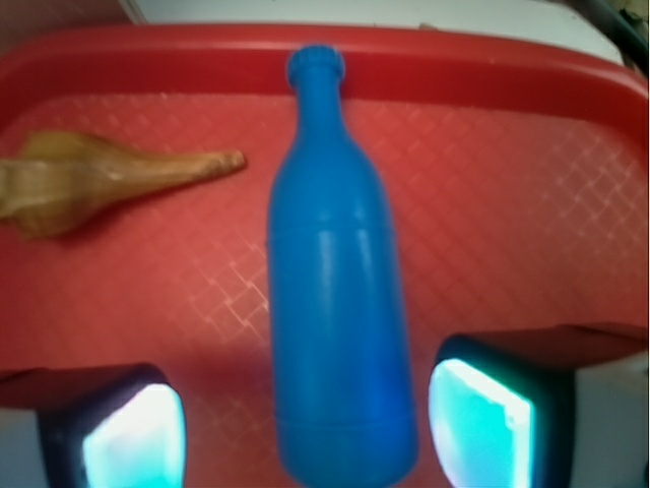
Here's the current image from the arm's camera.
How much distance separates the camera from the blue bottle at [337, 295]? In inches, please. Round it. 3 inches from the camera.
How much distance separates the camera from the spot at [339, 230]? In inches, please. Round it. 3 inches from the camera.
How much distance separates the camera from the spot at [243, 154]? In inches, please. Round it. 5 inches from the camera.
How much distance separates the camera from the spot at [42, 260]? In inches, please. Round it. 4 inches from the camera.
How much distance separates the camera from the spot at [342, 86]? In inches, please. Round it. 5 inches from the camera.
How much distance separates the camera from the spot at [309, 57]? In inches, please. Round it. 4 inches from the camera.
